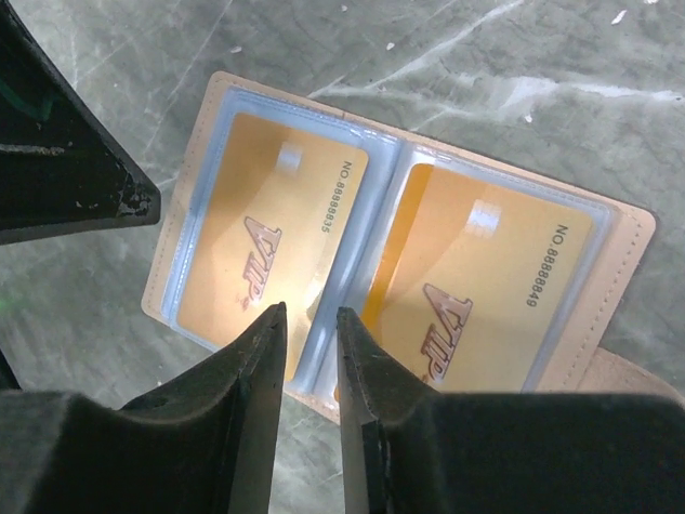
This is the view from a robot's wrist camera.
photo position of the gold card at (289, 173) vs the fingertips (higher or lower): higher
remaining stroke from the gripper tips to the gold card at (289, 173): 0.049 m
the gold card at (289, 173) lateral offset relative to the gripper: 0.008 m to the left
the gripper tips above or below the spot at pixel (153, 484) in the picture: above
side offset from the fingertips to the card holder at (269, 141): 0.016 m to the left
